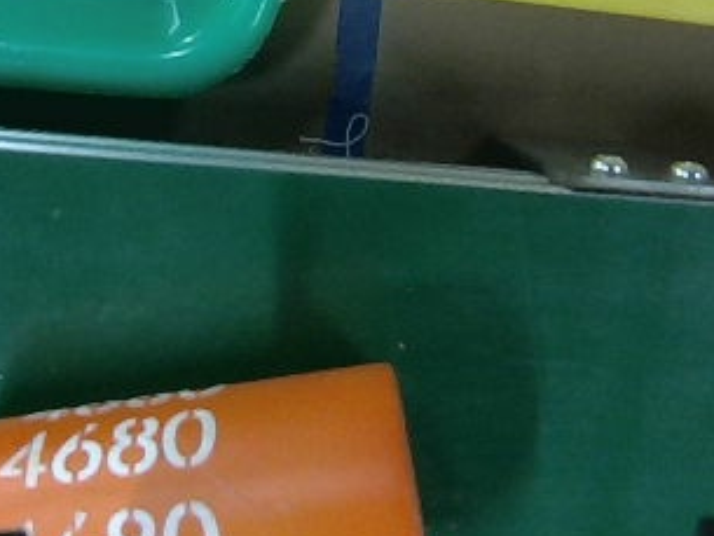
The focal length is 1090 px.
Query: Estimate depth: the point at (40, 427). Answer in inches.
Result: Approximately 7.2 inches.
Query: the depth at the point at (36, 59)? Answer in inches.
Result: The camera is 9.0 inches from the point at (36, 59).
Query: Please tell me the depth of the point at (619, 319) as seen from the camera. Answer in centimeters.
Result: Roughly 20.1 centimeters from the viewpoint.
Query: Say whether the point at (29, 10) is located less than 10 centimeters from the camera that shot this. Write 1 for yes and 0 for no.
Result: 0
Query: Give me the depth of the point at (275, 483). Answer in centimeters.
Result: It's 17.1 centimeters away.
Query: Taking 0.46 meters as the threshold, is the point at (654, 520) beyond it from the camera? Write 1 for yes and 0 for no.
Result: 0
